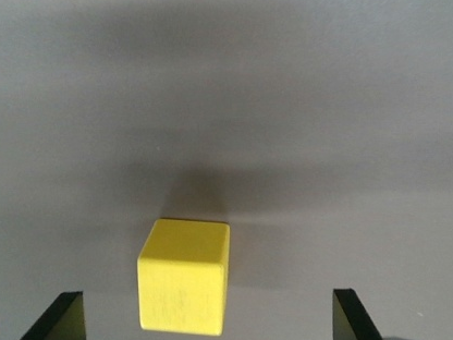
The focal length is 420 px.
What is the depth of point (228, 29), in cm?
24.1
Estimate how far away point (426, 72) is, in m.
0.240
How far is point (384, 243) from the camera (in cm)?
27.6
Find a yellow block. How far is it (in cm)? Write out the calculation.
Pixel: (184, 257)
Opposite edges: (178, 331), (186, 220)
Size in pixels = sqrt((186 - 178)^2 + (331 - 220)^2) = 111 px
Physical size ≈ 6.6 cm
Distance from the camera = focal length * physical size / size in pixels = 420 * 6.6 / 111 = 25.0 cm
